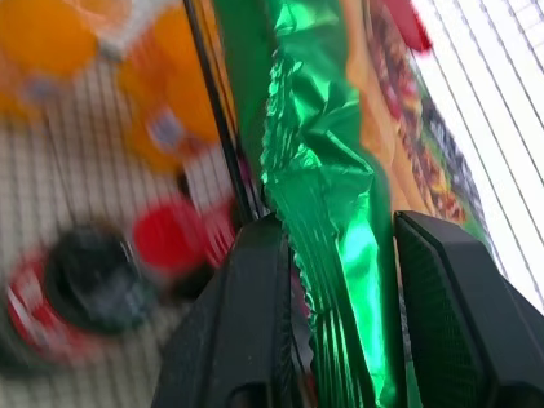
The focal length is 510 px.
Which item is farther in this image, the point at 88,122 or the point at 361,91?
the point at 88,122

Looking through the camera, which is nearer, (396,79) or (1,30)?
(396,79)

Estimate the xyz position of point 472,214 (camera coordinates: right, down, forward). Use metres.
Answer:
(0.071, 0.004, 0.176)

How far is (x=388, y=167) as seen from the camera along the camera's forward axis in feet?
0.36

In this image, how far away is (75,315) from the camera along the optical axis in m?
0.23

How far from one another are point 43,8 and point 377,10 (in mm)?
202

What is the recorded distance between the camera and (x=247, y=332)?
0.214 feet

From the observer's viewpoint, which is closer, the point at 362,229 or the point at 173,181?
the point at 362,229

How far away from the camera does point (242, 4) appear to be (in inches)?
4.69

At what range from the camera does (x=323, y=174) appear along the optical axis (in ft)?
0.32

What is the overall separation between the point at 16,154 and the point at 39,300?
0.16 meters

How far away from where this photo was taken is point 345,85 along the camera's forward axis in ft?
0.36

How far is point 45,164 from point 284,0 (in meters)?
0.30

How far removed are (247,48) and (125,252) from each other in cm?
13.8

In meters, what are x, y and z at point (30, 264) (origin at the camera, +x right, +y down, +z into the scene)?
(-0.110, 0.027, 0.235)

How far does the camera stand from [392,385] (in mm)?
83

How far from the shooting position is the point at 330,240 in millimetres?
91

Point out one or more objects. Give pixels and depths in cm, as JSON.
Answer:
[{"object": "green crisp bag", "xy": [330, 134], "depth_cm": 10.1}]
